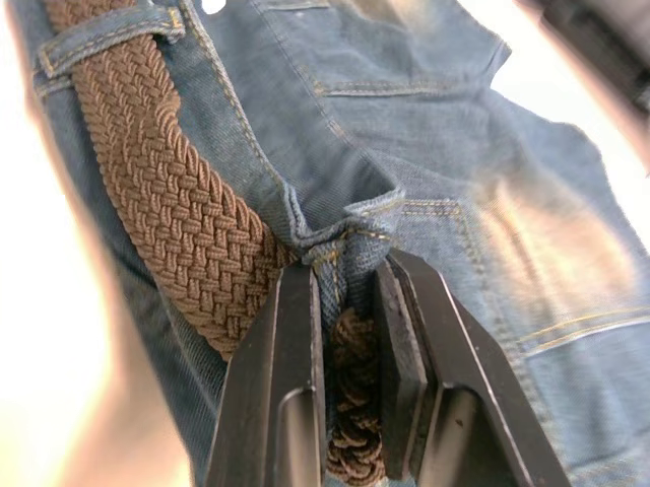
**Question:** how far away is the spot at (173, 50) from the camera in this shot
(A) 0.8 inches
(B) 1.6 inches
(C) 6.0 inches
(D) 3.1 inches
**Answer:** C

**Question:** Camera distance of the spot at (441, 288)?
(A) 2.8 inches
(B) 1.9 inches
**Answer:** A

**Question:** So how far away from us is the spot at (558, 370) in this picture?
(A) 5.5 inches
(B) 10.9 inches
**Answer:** A

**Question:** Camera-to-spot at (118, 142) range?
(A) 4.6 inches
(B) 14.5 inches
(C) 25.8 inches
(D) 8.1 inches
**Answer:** A

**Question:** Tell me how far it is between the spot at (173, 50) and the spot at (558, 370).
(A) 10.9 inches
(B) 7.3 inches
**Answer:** B

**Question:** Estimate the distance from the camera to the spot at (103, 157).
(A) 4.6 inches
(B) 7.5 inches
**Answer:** A

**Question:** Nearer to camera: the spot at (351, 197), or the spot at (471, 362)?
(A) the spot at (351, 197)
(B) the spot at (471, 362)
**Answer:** B

